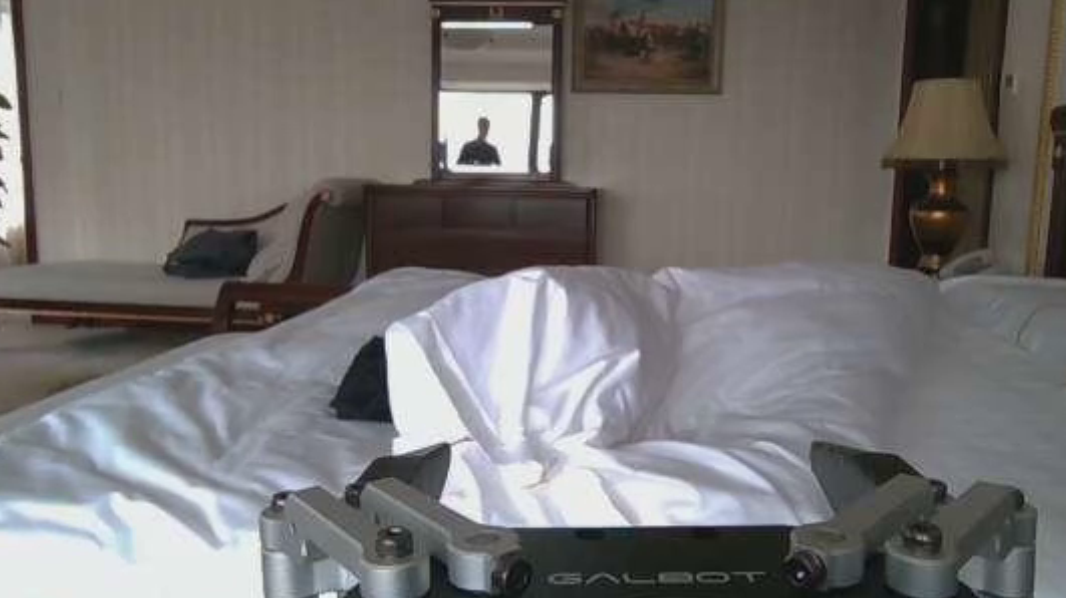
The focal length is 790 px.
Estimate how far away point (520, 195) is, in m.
3.89
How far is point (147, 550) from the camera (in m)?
0.73
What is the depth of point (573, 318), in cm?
85.2
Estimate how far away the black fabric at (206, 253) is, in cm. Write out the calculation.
Real size ~ 42.6 cm
Edge pixels: (169, 253), (253, 253)
Size in pixels = 253 - 169 = 84 px
Depth = focal length * real size / size in pixels = 790 * 42.6 / 84 = 400.6 cm
